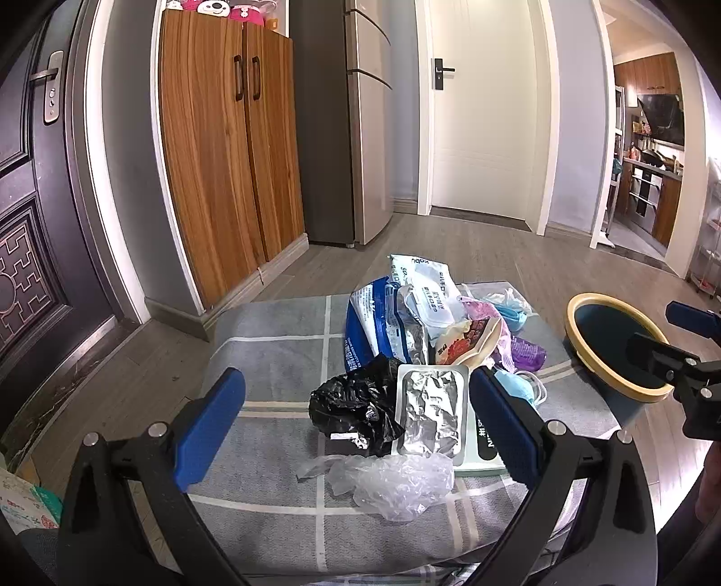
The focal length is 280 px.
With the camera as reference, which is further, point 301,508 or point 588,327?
point 588,327

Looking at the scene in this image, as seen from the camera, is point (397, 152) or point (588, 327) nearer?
point (588, 327)

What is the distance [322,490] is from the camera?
0.685 feet

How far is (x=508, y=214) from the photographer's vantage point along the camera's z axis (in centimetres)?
164.3

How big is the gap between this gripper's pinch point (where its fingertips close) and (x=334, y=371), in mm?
218

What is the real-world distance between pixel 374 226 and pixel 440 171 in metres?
0.81

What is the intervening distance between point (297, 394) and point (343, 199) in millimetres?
929

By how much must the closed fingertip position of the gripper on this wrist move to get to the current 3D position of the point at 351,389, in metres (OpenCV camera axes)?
(-0.005, 0.051, 0.114)

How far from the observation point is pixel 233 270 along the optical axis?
2.537ft

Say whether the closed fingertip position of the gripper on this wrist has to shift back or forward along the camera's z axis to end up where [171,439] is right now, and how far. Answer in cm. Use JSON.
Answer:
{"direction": "back", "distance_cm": 7.2}

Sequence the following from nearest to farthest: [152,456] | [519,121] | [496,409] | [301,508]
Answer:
[152,456] → [496,409] → [301,508] → [519,121]

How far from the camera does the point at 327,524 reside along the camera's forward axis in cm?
17.9

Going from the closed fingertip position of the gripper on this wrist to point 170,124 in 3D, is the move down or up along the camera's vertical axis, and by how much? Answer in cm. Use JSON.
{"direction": "up", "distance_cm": 42.5}

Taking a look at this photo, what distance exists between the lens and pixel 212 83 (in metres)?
0.49

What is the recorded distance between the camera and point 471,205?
170.5 centimetres

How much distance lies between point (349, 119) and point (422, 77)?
2.388 feet

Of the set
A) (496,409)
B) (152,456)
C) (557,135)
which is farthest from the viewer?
(557,135)

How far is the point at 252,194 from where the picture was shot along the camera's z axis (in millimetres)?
774

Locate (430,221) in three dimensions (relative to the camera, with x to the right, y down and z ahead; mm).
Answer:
(425, -431, 1524)

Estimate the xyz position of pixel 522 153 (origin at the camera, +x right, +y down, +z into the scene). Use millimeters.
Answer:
(1065, -913, 1380)

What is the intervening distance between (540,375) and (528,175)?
5.564 feet

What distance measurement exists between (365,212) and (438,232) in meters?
0.46

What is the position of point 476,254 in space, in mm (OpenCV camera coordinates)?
(528, -182, 1142)

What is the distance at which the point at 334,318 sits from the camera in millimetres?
427

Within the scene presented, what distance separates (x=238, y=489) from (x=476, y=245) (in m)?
1.31

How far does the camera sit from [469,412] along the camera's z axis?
0.835ft
